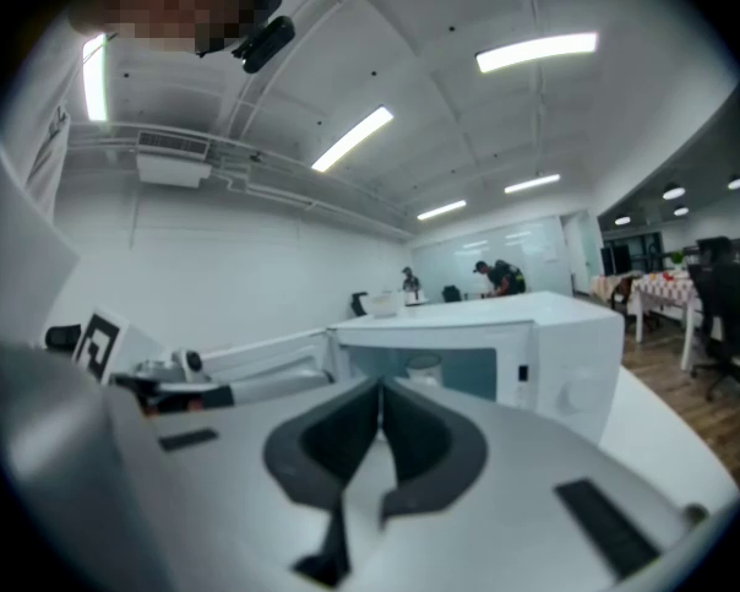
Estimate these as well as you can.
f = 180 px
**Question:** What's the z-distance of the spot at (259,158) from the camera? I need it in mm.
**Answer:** About 1753 millimeters from the camera.

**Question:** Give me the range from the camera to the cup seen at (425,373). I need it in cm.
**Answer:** About 33.7 centimeters from the camera.

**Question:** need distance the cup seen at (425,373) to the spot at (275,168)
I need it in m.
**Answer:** roughly 3.477 meters

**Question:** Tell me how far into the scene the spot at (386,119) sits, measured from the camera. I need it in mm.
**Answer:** I'd say 1453 millimeters.

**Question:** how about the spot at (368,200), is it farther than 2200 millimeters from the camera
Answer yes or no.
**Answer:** Yes.

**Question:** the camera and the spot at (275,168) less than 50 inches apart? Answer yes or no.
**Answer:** No.

